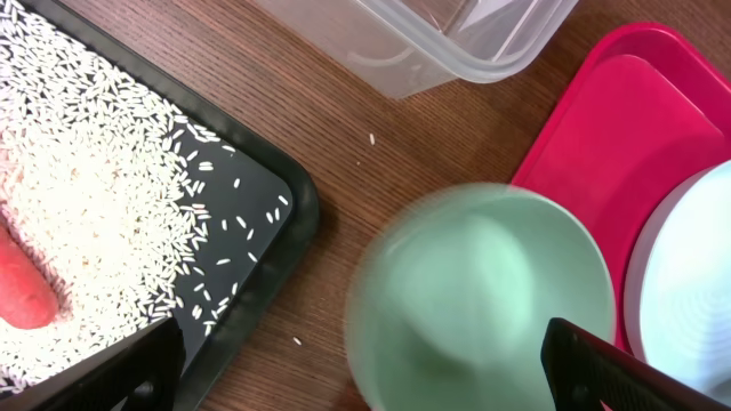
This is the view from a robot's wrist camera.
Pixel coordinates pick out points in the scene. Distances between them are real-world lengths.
The distance from the spot at pixel (407,171) to the spot at pixel (225,55) is 0.113 metres.
The spot at pixel (225,55) appears at a camera distance of 0.185 metres.
The distance from the camera to the spot at pixel (26,122) is 0.166 metres.
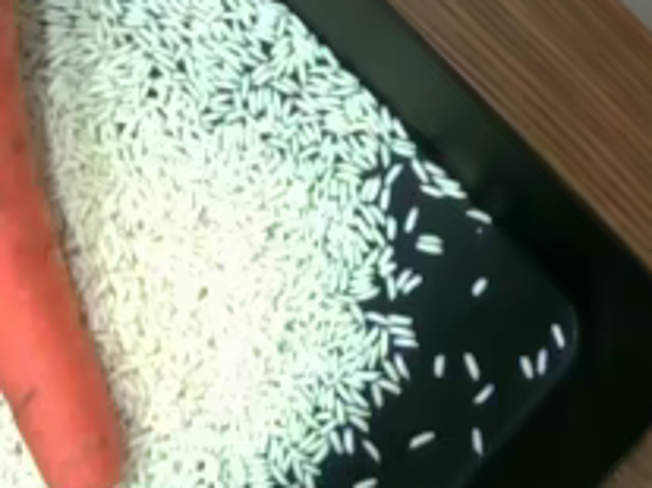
The distance from the spot at pixel (332,426) to the spot at pixel (193,174) is 0.071 metres.
The spot at pixel (193,174) appears at a camera distance of 0.254 metres.
The distance from the camera to the spot at pixel (332,426) is 0.258 metres.
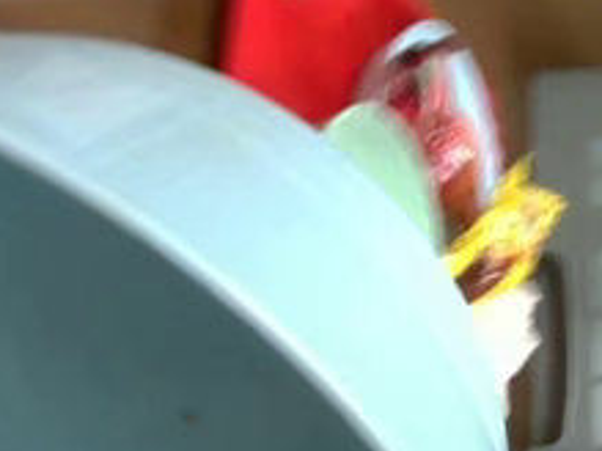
The distance from the spot at pixel (394,268) to the spot at pixel (64,358) is 0.070 metres.
The spot at pixel (100,20) appears at a camera distance of 0.293 metres.
The distance from the camera to the spot at pixel (97,270) is 0.135 metres.
